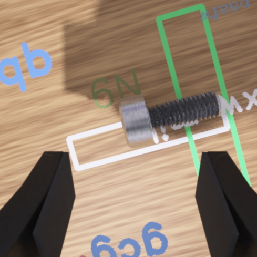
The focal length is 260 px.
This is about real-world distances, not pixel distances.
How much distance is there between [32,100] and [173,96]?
0.302 feet

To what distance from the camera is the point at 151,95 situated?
0.170 metres

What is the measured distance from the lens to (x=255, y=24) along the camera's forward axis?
0.537 feet

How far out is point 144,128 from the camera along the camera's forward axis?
0.467 feet

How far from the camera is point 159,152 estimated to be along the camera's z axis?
0.569 feet

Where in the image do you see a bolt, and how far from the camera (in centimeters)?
(163, 115), 15.2 centimeters

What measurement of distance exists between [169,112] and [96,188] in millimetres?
71

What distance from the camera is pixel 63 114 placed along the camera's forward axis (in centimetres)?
17.4

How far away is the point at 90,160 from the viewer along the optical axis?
0.176 m

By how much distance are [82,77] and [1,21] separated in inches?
2.50

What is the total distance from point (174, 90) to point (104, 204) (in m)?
0.088

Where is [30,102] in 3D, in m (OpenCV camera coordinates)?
(-0.065, -0.017, 0.174)

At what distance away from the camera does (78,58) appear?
170mm

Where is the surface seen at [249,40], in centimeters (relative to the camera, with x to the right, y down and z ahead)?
(7.7, -5.5, 16.5)

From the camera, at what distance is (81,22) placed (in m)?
0.168
